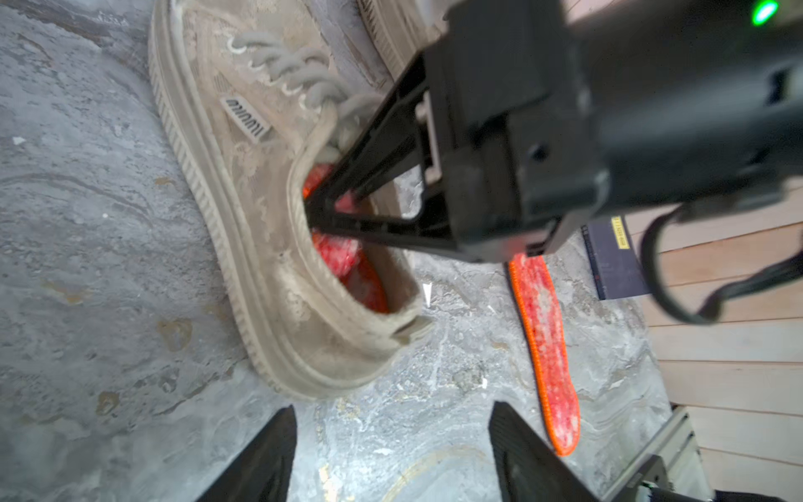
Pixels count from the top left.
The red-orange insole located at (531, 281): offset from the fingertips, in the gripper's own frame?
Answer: right: 6.0 inches / down: 2.9 inches / forward: 8.0 inches
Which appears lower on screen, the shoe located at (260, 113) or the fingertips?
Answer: the fingertips
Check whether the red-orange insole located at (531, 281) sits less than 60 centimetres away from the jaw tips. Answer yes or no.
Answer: yes
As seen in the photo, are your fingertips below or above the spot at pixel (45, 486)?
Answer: above
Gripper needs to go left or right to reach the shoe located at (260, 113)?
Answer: left
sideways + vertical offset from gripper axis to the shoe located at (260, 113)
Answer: left: 2.5 inches / up: 3.3 inches
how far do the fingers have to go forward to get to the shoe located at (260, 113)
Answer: approx. 3.4 inches
